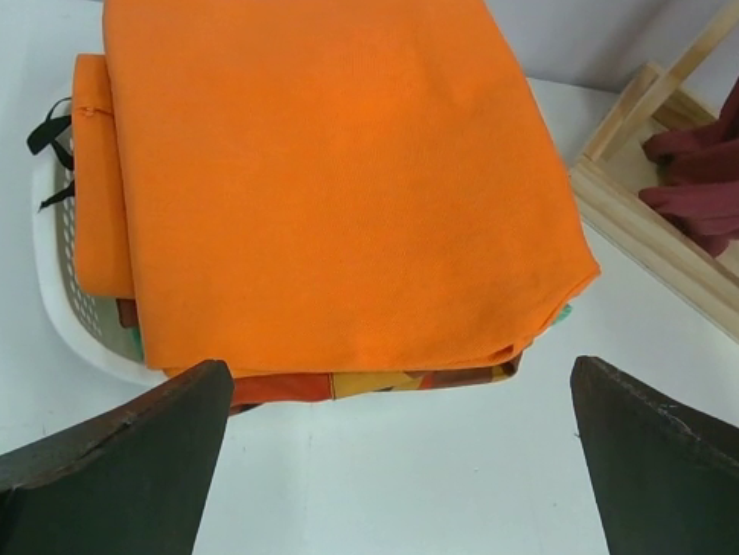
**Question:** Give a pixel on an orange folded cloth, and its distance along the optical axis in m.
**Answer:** (325, 159), 0.351 metres

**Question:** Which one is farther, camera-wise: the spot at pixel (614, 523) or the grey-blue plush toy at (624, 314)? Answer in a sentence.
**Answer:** I don't see a grey-blue plush toy.

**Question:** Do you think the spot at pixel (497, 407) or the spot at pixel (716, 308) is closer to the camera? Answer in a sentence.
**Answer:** It's the spot at pixel (497, 407).

